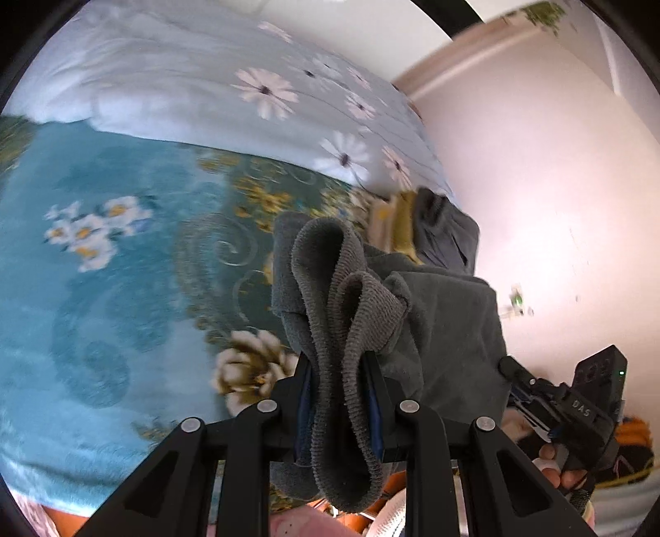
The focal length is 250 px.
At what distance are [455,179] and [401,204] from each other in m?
1.736

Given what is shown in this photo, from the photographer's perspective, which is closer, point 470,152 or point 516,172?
point 516,172

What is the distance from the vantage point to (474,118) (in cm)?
159.2

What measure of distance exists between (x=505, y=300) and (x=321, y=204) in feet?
5.667

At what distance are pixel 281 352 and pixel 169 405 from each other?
0.225 metres

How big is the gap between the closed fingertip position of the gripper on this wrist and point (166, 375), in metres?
0.327

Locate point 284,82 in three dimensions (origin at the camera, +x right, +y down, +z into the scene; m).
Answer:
(-0.144, -0.604, 0.557)

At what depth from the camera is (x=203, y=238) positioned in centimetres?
40.5

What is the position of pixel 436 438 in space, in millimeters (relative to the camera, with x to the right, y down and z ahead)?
(33, 48, 65)

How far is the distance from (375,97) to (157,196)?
39.38 inches

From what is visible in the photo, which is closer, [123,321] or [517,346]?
[123,321]

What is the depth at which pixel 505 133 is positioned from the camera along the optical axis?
55.66 inches

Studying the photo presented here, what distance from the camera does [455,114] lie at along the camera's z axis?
172.4 cm

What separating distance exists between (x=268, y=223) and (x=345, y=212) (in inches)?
7.98

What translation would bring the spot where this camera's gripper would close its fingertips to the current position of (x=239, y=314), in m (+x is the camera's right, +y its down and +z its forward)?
(-0.161, 0.014, 0.285)

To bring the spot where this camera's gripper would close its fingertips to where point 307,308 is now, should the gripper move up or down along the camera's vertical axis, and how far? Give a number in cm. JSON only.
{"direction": "up", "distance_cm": 2.4}

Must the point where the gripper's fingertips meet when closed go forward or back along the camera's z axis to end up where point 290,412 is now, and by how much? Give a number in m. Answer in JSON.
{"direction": "back", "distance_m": 0.049}

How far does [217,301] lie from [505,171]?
211.1cm

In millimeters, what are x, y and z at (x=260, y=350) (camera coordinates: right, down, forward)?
(-127, 111, 420)

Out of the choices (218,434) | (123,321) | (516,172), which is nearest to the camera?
(218,434)

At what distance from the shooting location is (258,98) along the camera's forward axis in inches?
18.86

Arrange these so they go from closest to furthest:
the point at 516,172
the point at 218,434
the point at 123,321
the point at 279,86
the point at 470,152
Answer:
the point at 218,434
the point at 123,321
the point at 279,86
the point at 516,172
the point at 470,152

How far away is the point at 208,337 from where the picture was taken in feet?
1.217

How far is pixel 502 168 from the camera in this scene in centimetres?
150.8

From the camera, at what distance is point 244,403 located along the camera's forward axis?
0.375 meters

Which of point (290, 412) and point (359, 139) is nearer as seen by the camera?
point (290, 412)

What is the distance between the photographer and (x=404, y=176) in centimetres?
75.8
